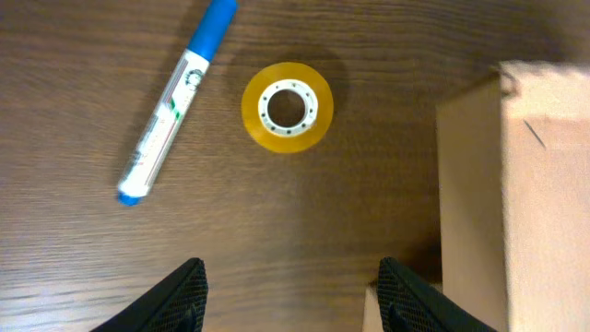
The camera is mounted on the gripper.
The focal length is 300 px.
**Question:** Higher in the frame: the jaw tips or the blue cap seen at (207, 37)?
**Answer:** In the frame, the blue cap seen at (207, 37) appears higher than the jaw tips.

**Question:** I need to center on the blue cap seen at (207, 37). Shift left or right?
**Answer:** Easy: left.

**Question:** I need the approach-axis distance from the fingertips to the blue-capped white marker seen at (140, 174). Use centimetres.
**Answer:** Roughly 8.9 centimetres.

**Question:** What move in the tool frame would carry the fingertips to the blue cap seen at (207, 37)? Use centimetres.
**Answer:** It's 5.1 centimetres left, 6.3 centimetres up and 12.1 centimetres forward in the gripper's frame.

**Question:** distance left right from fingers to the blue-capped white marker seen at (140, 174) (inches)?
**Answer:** Best guess: 3.7 inches left.

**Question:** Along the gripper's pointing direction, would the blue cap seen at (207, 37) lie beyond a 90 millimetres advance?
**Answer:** Yep.

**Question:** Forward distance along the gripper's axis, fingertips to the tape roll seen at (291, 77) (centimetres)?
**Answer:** 11.6 centimetres more.

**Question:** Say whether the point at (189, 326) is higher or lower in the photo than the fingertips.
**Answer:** In the photo, the point at (189, 326) appears lower than the fingertips.

